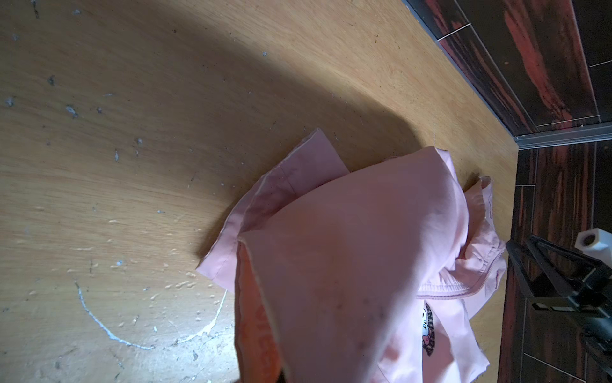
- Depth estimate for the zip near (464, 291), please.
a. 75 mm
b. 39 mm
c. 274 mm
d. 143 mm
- c. 274 mm
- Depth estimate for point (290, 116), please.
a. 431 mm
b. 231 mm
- b. 231 mm
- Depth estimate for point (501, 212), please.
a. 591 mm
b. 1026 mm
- a. 591 mm
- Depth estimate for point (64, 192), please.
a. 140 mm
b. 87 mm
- a. 140 mm
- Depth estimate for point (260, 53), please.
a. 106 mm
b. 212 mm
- b. 212 mm
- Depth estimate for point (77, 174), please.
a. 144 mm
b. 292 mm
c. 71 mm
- a. 144 mm
